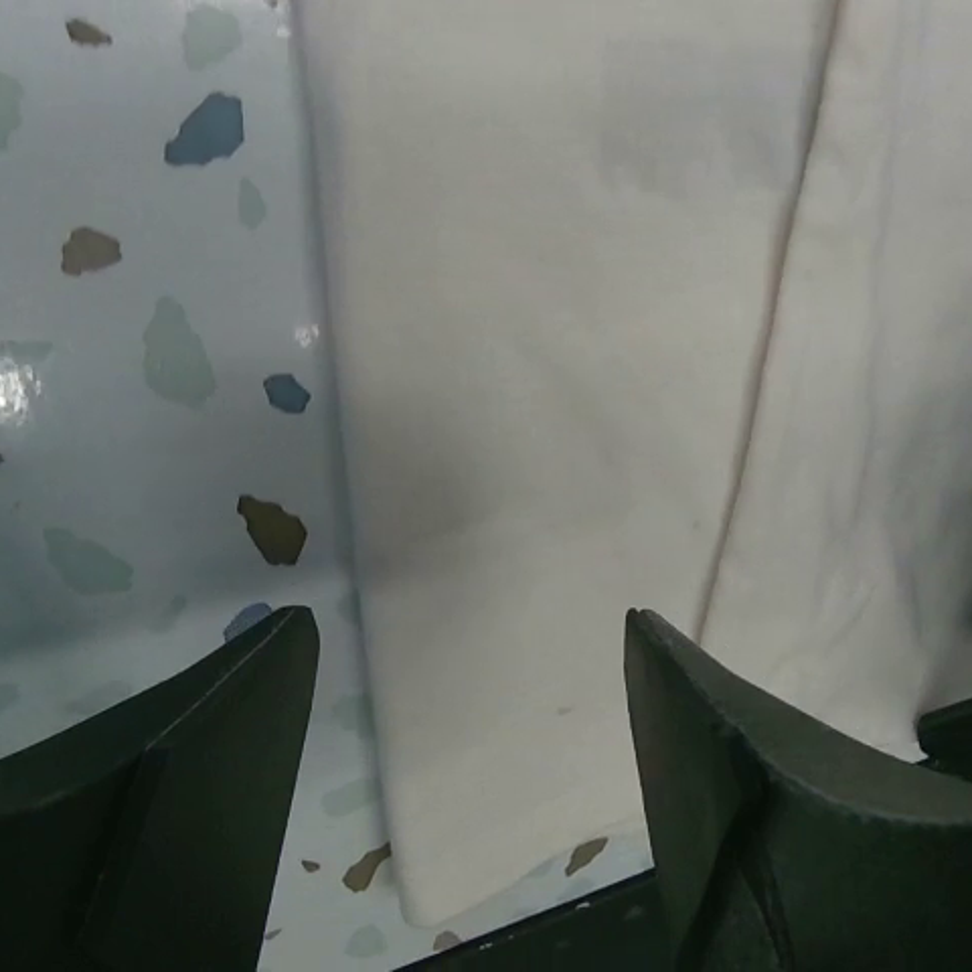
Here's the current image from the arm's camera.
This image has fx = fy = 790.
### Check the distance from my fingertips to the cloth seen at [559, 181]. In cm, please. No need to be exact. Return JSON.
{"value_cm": 9}

